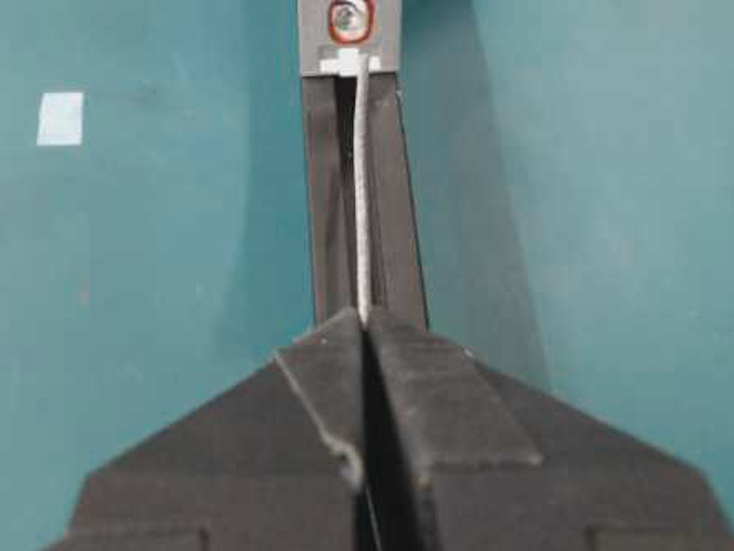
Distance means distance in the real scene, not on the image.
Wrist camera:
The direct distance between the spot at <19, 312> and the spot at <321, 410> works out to 14.9cm.
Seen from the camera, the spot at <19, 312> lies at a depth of 23.2cm.
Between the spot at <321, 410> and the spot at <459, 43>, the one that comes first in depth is the spot at <321, 410>.
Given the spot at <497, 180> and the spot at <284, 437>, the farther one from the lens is the spot at <497, 180>.
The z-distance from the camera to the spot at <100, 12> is 28.8cm.
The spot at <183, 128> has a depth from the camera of 26.4cm.
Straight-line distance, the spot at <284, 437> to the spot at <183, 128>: 18.3cm.
